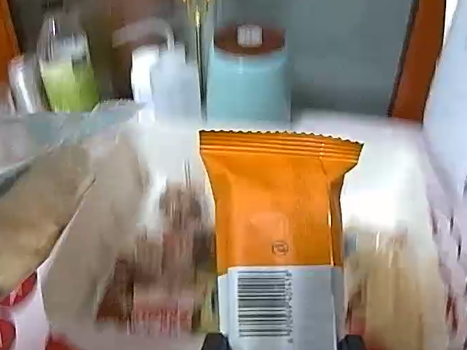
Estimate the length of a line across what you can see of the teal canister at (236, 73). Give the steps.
True span: about 9.7 cm
Endpoints: (207, 73), (289, 74)
Span in pixels = sqrt((289 - 207)^2 + (74 - 73)^2) = 82 px
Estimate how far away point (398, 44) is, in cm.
54.7
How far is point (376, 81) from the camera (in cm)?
59.7
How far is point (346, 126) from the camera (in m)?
0.582
